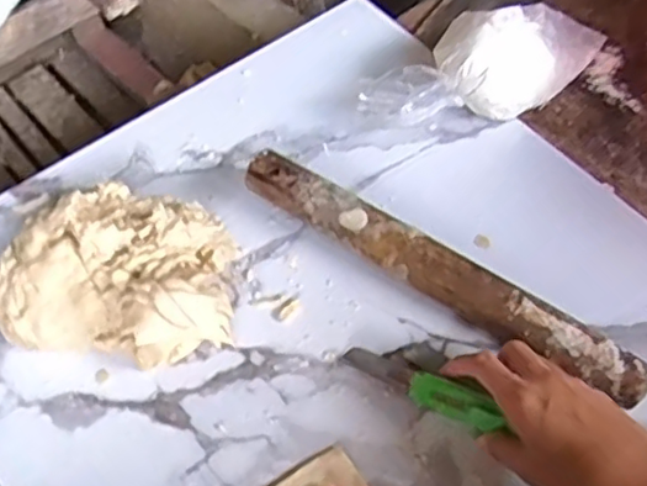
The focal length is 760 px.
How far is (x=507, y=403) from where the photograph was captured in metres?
0.416

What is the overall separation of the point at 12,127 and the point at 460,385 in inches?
37.73

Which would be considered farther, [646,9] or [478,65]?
[646,9]

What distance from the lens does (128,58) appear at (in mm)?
1178

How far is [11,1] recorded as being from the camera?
3.426 feet

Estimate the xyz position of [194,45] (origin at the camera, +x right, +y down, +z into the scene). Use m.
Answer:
(-0.201, -0.308, 1.194)

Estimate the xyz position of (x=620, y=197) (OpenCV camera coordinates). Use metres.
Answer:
(0.223, -0.034, 0.561)

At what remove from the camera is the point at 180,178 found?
606mm

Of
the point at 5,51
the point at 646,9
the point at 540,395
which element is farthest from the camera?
the point at 5,51

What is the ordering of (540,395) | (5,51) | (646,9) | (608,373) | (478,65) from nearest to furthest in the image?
(540,395), (608,373), (478,65), (646,9), (5,51)

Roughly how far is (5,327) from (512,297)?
1.106ft

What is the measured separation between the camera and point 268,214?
579 millimetres

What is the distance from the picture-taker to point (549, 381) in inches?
16.21

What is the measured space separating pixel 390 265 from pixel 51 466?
253 millimetres

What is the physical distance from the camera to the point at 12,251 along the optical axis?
0.527 meters

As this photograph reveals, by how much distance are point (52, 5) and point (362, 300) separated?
81.0 cm

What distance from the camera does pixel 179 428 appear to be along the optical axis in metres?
0.492

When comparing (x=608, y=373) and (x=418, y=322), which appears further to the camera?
(x=418, y=322)

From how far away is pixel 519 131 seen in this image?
0.603 m

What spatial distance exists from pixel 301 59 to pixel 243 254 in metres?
0.203

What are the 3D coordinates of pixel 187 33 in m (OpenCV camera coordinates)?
(-0.210, -0.325, 1.190)

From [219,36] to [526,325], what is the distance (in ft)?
2.502

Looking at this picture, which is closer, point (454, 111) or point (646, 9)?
point (454, 111)
